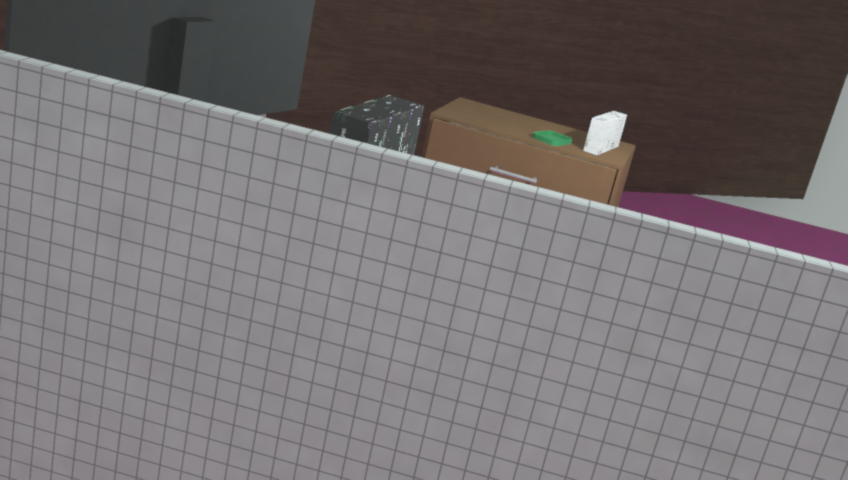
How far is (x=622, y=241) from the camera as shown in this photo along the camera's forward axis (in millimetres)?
923

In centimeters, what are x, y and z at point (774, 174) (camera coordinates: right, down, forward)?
(209.3, -39.1, 620.1)

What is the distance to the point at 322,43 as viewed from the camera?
4558mm

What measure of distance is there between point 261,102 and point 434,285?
0.717m

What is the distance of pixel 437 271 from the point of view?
3.165 feet

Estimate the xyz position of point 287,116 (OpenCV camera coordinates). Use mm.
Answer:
(-608, -550, 4623)

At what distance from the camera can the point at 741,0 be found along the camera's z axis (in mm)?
5541

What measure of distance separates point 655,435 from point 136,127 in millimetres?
567

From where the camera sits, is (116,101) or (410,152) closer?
(116,101)

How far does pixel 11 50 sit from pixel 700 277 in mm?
792

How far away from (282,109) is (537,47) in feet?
11.803

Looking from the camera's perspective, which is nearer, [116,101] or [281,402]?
[116,101]

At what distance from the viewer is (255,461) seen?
3.500ft

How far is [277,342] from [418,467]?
18.7 centimetres

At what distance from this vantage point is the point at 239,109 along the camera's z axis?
155.0cm

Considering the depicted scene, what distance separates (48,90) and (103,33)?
1.034 feet

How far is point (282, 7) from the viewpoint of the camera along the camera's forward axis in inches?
61.07

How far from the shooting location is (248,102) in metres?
1.562

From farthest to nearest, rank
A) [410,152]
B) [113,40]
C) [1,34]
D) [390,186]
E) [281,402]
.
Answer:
[1,34] > [410,152] > [113,40] > [281,402] > [390,186]

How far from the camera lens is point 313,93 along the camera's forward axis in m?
4.635

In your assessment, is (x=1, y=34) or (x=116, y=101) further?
(x=1, y=34)

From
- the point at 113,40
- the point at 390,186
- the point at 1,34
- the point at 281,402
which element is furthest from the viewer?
the point at 1,34

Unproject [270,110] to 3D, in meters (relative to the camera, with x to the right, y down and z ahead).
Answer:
(-0.239, -0.201, 1.615)
